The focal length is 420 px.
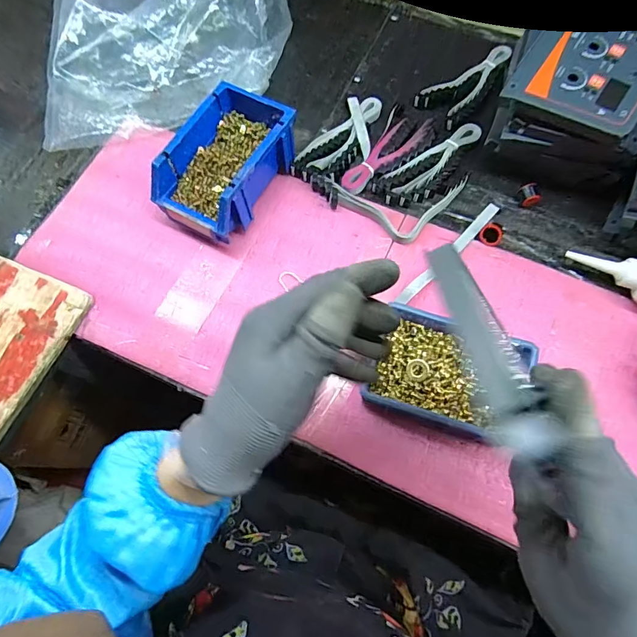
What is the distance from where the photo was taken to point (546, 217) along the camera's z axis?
49.8 centimetres

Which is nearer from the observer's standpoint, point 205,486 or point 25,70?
point 205,486

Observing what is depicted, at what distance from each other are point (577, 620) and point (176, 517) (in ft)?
0.700

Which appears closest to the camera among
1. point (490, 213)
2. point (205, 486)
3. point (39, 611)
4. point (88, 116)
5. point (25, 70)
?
point (205, 486)

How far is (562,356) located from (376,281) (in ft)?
0.942

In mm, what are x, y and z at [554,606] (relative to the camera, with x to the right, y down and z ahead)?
(114, 140, 204)

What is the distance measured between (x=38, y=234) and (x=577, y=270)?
61.9 centimetres

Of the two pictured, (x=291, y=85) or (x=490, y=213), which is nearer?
(x=490, y=213)

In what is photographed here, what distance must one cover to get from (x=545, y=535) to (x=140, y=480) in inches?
8.77

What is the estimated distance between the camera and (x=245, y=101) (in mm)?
495

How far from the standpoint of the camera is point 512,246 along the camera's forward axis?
0.485 meters

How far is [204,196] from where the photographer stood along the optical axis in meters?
0.477

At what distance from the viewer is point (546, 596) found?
20.7 cm

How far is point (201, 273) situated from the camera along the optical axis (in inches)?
18.76

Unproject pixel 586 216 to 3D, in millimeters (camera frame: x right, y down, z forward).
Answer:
(313, -120, 493)

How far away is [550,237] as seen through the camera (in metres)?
0.488

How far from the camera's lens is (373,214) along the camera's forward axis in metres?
0.489

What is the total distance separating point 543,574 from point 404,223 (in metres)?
0.371

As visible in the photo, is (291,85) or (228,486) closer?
(228,486)

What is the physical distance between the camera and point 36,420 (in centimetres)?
65.8

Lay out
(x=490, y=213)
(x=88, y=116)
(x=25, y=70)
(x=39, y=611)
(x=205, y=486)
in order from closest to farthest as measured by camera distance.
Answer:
(x=205, y=486) → (x=39, y=611) → (x=490, y=213) → (x=88, y=116) → (x=25, y=70)

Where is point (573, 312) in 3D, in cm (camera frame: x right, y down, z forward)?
(27.0, -0.6, 44.7)

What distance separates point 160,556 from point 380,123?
53.0 cm
